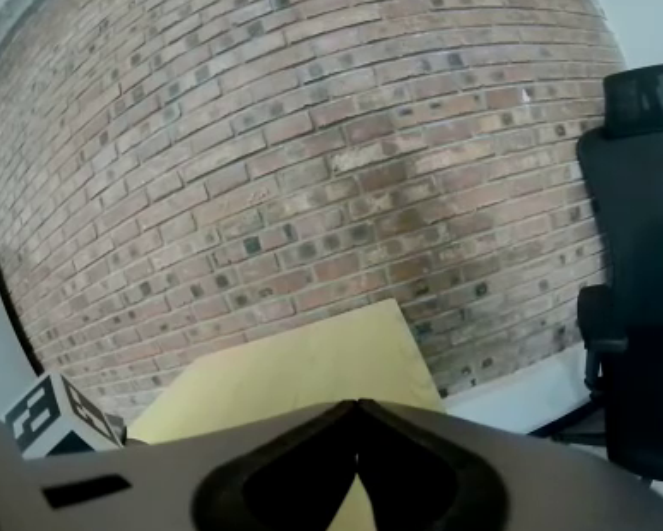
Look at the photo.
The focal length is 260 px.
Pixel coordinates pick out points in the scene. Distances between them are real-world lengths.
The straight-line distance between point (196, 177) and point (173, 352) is 53.6 centimetres.
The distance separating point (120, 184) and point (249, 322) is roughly 55.9 centimetres.
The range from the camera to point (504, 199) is 56.9 centimetres.
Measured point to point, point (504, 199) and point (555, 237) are 20.8 centimetres apart.
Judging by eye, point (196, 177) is 61.8 centimetres from the camera.
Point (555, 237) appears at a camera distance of 57.2 centimetres.
